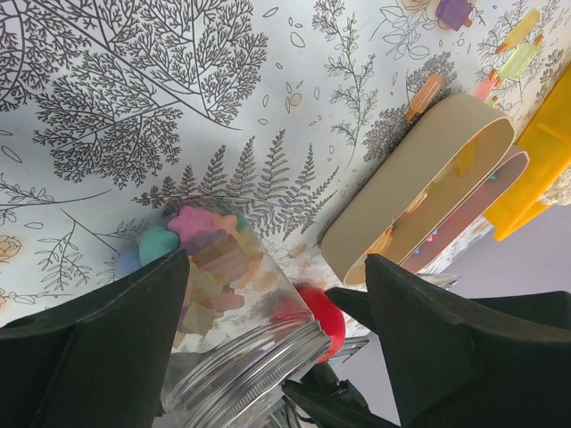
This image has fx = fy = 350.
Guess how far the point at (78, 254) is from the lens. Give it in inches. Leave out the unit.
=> 7.2
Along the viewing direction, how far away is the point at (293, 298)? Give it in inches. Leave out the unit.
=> 6.7
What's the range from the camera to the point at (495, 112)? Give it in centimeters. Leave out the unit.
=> 24.5
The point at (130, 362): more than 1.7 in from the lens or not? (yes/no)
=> Yes
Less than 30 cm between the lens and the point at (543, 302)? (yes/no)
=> Yes
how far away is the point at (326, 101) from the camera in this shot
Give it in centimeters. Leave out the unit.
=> 20.2
